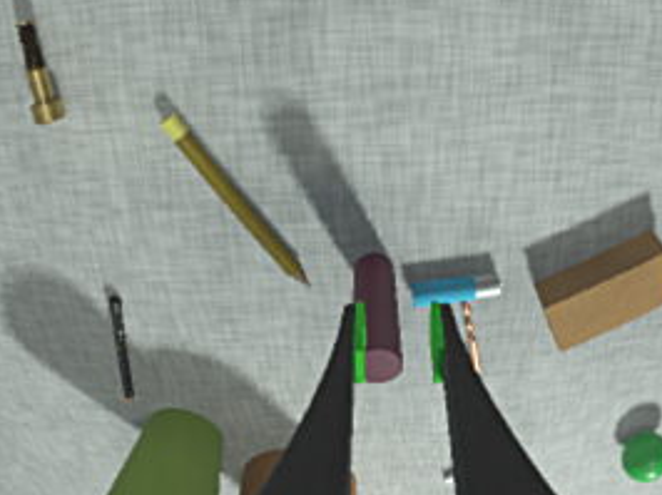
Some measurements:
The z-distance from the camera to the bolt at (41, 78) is 10.2 inches.
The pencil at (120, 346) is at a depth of 14.2 inches.
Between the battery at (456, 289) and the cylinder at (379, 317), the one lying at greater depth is the battery.
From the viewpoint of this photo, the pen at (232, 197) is 11.5 inches away.
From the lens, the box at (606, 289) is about 11.7 inches away.
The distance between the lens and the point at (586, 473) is 17.2 inches.
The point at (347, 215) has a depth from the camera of 12.0 inches.
